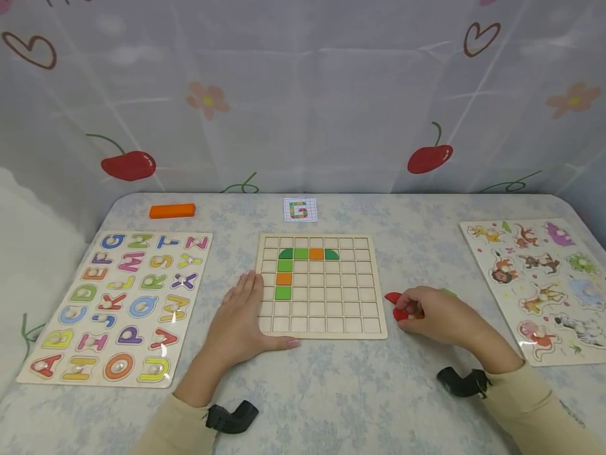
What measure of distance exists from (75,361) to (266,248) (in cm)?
34.7

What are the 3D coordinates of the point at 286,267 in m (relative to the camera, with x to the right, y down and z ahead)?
(-0.030, 0.081, 0.556)

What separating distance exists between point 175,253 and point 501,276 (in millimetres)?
601

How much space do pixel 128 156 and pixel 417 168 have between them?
1.943 ft

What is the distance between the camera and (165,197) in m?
0.677

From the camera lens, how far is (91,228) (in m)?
0.613

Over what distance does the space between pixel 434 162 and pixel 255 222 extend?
40.2 centimetres

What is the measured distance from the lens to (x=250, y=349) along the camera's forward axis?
0.443 meters

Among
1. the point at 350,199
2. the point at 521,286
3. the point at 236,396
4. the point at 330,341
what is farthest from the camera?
the point at 350,199

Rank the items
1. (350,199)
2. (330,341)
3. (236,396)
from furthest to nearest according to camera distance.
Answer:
(350,199) > (330,341) > (236,396)

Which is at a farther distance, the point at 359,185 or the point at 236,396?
the point at 359,185

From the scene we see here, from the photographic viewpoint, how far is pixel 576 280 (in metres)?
0.526

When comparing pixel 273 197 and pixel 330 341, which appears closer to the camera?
pixel 330 341

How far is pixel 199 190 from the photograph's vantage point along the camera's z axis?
675 mm

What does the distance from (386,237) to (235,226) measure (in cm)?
30.7

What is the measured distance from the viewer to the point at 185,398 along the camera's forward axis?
37.5cm

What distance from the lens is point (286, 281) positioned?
536 millimetres

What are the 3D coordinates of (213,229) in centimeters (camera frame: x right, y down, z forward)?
(-18.3, 0.4, 61.8)

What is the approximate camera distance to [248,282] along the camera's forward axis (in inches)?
20.66

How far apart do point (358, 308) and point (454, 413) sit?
7.77 inches

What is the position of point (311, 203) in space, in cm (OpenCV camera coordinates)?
(1.8, -5.9, 65.6)

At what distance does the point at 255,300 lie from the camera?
1.604 ft

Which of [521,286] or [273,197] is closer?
[521,286]
